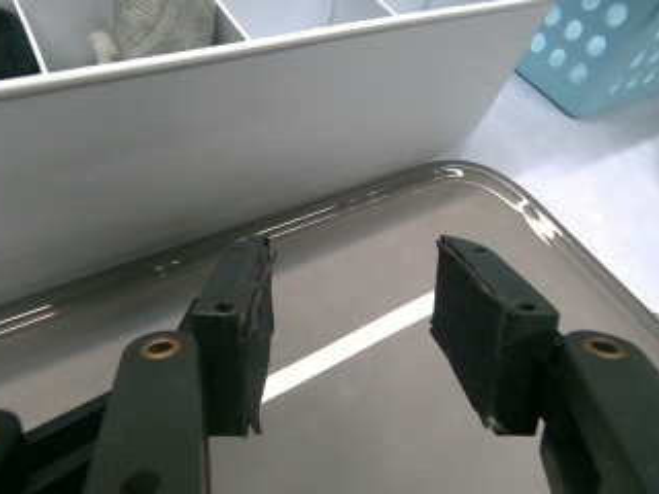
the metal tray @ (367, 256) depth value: 171 mm.
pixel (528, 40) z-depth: 170 mm.
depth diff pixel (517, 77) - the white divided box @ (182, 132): 157 mm.
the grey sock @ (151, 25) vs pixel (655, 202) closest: The grey sock @ (151, 25).
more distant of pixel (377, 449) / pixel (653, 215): Pixel (653, 215).
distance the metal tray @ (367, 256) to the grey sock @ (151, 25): 105 mm.
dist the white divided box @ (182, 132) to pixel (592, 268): 165 mm.
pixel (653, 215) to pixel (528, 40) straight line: 111 mm.
